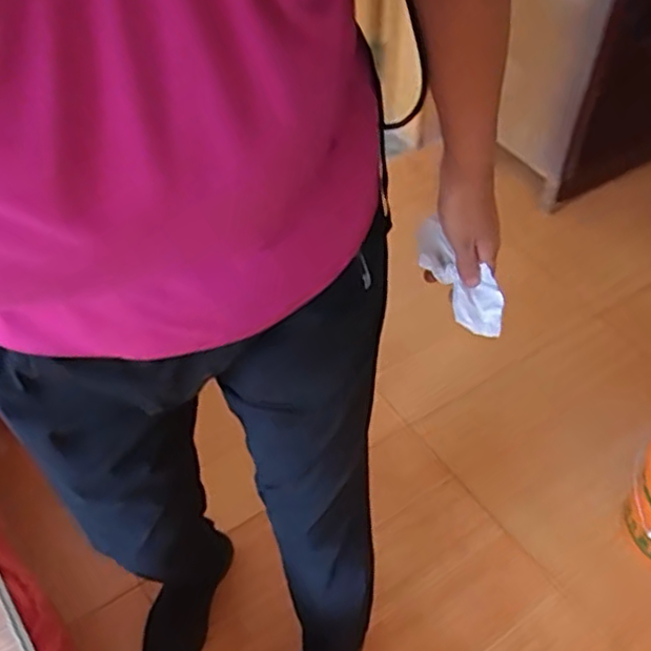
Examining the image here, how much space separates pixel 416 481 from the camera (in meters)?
1.37

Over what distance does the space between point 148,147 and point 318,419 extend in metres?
0.42

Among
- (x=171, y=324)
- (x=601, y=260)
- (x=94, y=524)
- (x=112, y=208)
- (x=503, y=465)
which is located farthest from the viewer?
(x=601, y=260)

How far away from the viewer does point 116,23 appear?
24.2 cm

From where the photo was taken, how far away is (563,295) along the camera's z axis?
1.71 m

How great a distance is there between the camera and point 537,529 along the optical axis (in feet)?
4.42

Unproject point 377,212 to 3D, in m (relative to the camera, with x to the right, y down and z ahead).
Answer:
(0.047, -0.096, 0.626)

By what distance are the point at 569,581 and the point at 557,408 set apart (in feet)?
1.37

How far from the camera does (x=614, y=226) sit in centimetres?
185.9

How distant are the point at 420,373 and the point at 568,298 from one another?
44.0 cm

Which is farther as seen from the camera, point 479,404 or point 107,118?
point 479,404

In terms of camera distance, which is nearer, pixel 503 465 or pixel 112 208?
pixel 112 208

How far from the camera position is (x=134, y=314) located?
1.710 feet

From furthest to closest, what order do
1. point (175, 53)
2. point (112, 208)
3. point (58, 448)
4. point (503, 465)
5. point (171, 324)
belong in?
point (503, 465), point (58, 448), point (171, 324), point (112, 208), point (175, 53)

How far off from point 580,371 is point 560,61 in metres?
0.76

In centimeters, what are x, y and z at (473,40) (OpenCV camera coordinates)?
(10.6, -19.7, 50.8)

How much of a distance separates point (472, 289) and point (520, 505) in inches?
32.93

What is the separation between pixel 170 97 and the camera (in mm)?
269

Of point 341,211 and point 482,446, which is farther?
point 482,446

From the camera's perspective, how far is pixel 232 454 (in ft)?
4.35

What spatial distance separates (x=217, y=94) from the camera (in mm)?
278

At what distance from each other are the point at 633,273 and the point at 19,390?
1554mm

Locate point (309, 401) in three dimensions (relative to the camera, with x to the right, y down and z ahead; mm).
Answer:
(-13, 72, 660)
